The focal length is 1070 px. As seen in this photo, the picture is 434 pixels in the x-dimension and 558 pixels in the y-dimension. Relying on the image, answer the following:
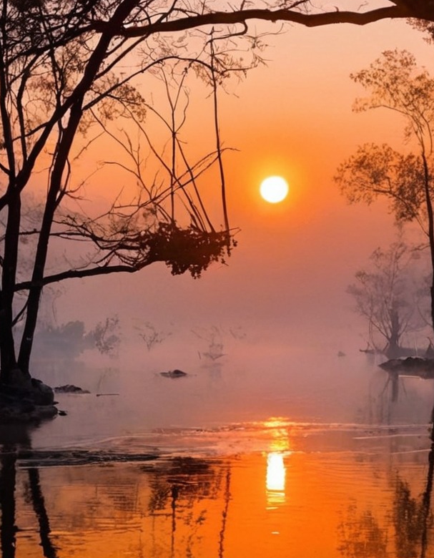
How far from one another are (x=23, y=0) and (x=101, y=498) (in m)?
12.9

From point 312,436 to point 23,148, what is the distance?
10.1 meters

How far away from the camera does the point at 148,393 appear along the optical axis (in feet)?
102

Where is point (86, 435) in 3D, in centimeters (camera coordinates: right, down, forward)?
(-208, 249, 1710)

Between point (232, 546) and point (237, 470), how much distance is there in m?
4.74

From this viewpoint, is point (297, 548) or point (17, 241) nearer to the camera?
point (297, 548)

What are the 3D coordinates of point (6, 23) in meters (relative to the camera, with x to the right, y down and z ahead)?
(-4.04, -4.88, 21.00)

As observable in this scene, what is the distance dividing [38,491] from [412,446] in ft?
21.7

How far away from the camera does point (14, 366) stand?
22.6 meters

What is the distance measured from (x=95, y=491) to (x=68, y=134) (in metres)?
13.3

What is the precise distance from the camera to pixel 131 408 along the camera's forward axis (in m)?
24.1

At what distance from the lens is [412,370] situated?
5003 centimetres

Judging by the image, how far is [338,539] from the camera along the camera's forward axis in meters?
7.88

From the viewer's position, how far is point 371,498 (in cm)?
998

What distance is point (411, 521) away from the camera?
8626 millimetres

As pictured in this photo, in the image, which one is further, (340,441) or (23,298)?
(23,298)

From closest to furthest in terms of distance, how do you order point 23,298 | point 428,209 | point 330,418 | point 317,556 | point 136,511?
point 317,556
point 136,511
point 330,418
point 428,209
point 23,298

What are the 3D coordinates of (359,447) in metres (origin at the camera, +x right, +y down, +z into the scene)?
(2.02, 2.39, 15.10)

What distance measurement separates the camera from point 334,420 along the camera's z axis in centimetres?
2056

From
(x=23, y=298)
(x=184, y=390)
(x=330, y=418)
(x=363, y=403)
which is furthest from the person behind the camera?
(x=23, y=298)

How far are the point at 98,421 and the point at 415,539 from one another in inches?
513

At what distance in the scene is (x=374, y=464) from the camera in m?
12.9
